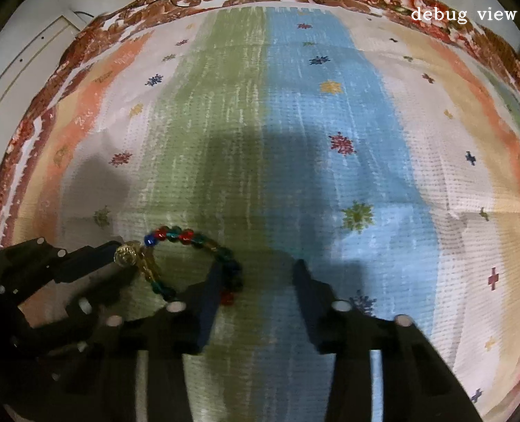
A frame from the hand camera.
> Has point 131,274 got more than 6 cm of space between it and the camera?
Yes
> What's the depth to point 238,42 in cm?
Around 21.0 cm.
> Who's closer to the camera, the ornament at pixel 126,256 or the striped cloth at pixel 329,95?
Looks like the ornament.
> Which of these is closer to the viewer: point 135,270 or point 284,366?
Point 284,366, by the look of it.
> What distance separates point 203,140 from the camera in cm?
Close to 15.6 cm.
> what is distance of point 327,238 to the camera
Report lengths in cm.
Close to 11.9 cm.
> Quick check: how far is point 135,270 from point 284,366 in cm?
Roughly 11.3 cm.
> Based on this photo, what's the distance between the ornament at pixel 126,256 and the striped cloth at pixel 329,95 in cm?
Approximately 20.6 cm.
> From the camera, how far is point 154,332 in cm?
Depth: 6.0 cm.
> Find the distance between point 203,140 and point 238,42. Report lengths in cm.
Best guess: 17.2 cm.
